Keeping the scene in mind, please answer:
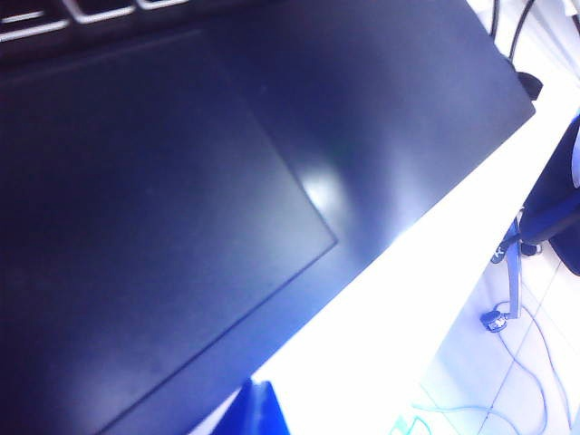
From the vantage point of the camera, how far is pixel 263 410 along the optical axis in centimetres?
8.3

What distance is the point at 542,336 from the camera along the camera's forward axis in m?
0.971

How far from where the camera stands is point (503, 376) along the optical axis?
88.4cm

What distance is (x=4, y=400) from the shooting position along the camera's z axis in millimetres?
79

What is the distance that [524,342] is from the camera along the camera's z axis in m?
0.940

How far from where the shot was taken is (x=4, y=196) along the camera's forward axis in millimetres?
87

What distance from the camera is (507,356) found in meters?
0.905
